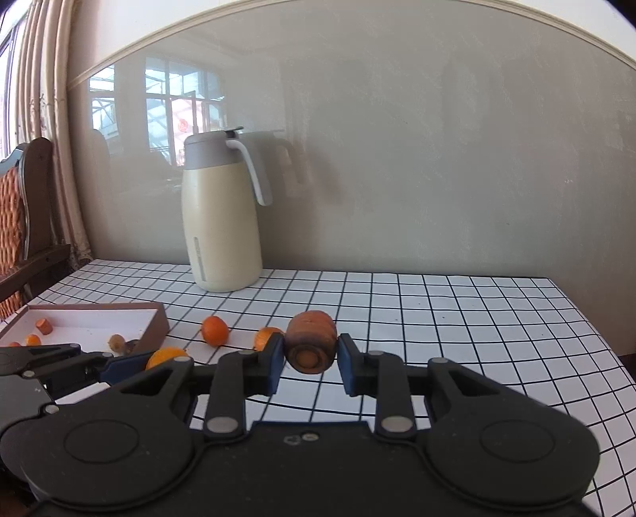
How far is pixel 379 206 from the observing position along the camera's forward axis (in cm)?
53.4

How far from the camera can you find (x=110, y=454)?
39 mm

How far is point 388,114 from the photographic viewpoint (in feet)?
1.517

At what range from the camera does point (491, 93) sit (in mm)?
395

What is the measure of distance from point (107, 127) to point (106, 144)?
0.153 ft

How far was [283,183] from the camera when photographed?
556mm

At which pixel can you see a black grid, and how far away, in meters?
(457,326), 0.381 meters

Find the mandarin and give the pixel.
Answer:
[165, 356]

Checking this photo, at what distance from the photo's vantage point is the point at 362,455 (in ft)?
0.160

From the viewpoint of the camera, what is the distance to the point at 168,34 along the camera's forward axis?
45.7cm

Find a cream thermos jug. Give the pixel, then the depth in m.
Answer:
(223,215), 0.462 m

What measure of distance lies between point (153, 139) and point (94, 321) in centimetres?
43.0

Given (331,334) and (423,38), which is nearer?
(331,334)

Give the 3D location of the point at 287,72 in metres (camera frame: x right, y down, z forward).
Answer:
(-0.043, -0.371, 0.465)

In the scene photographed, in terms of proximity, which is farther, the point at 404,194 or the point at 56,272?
the point at 56,272

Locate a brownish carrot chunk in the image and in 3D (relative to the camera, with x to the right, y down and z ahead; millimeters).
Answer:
(311,341), at (0, 32, 133)

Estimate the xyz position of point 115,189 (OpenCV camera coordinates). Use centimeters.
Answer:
(-52.4, -21.9, 65.1)

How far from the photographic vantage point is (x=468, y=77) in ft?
1.298

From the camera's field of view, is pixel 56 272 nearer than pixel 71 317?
No

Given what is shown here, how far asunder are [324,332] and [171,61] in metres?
0.686

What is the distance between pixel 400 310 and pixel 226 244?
0.974 feet

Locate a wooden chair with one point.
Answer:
(24, 223)
